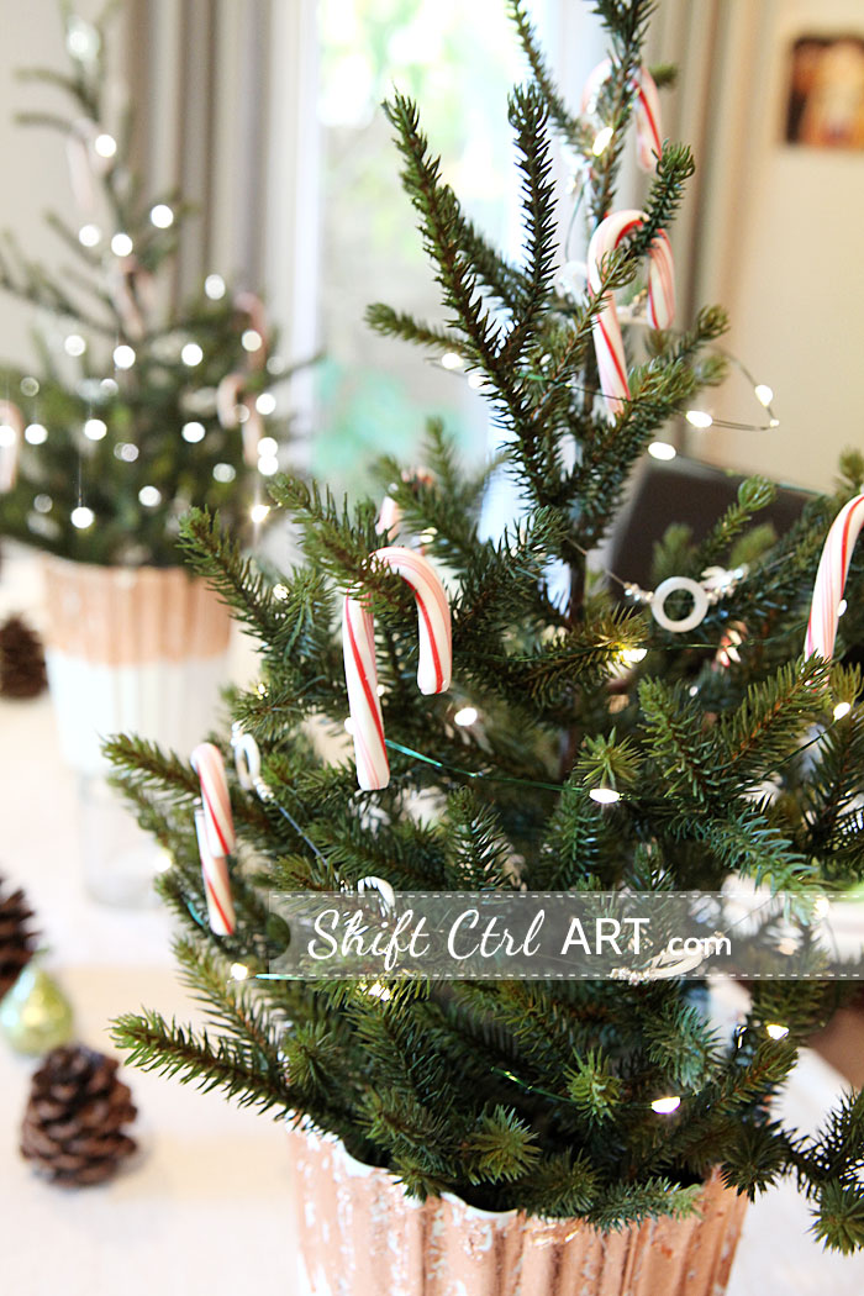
Query: Need depth of the red and white striped candy cane near (365, 658) from the camera.
Result: 21.6 inches.
Query: how wide the pine cone near (77, 1117) is?
Result: 1.7 inches.
Query: Compute the real length of the red and white striped candy cane near (365, 658).
Result: 2.8 inches.
Query: Not the length, the width: how wide is the red and white striped candy cane near (365, 658)?
Result: 1.3 inches.
Query: Camera distance of the pine cone near (77, 1117)?
Result: 28.1 inches.
